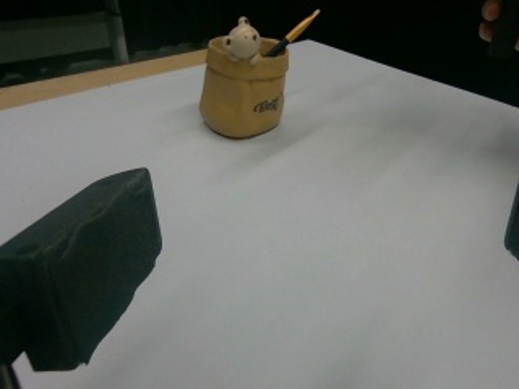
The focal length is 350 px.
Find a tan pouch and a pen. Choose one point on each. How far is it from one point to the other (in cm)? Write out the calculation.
Tan pouch: at (242, 94), depth ≈ 31.8 cm
Pen: at (302, 26), depth ≈ 34.1 cm
Gap across the image ≈ 9.1 cm
Depth gap = 34.1 − 31.8 = 2.3 cm
Total distance = √(gap across the image² + depth gap²) = √(9.1² + 2.3²) = 9.4 cm
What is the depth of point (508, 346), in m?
0.206
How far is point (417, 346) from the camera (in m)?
0.197
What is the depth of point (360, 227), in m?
0.271
